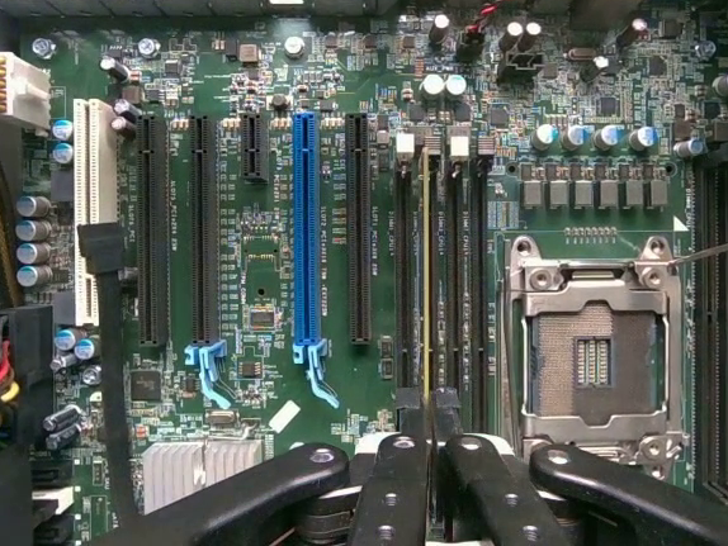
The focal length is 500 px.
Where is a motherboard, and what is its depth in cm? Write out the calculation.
Location: (363, 210)
Edges: (21, 283), (694, 266)
Size in the image = √((694 − 21)² + (283 − 266)²) = 673 px
Real size ≈ 27.1 cm
Depth = focal length × real size ÷ size in the image = 500 × 27.1 ÷ 673 = 20.1 cm
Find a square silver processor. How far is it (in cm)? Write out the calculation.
Location: (600, 324)
Edges: (520, 360), (681, 353)
Size in the image = √((681 − 520)² + (360 − 353)²) = 161 px
Real size ≈ 6.9 cm
Depth = focal length × real size ÷ size in the image = 500 × 6.9 ÷ 161 = 21.4 cm
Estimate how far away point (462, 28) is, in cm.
20.4
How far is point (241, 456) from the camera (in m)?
0.195
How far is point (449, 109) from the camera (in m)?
0.204
